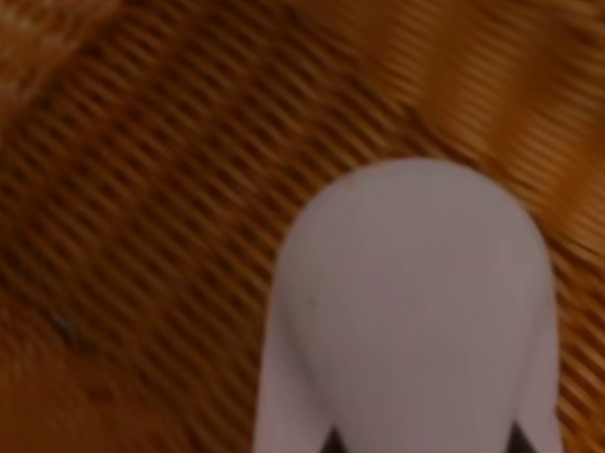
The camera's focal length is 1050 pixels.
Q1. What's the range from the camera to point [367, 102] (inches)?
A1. Approx. 11.8 in.

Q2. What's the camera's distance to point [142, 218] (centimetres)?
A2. Approx. 30.1 cm.

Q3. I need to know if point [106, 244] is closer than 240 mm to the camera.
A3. No.

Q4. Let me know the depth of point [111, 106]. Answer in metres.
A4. Approx. 0.304 m.

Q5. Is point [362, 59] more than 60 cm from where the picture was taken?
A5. No.

